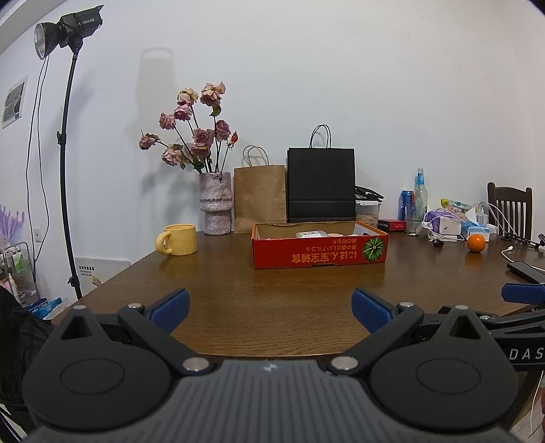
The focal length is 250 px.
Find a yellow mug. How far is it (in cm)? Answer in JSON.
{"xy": [177, 240], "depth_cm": 67.5}
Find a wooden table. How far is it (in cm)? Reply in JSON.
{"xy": [272, 293], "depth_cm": 44.8}
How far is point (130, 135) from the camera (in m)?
1.015
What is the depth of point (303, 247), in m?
0.559
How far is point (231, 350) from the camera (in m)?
0.287
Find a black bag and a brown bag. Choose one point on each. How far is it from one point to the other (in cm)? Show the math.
Black bag: pixel (321, 184), depth ≈ 91.7 cm
Brown bag: pixel (259, 197), depth ≈ 97.8 cm
Gap across the image ≈ 23.2 cm
Depth gap = 97.8 − 91.7 = 6.1 cm
Straight-line distance = √(gap across the image² + depth gap²) = √(23.2² + 6.1²) = 24.0 cm
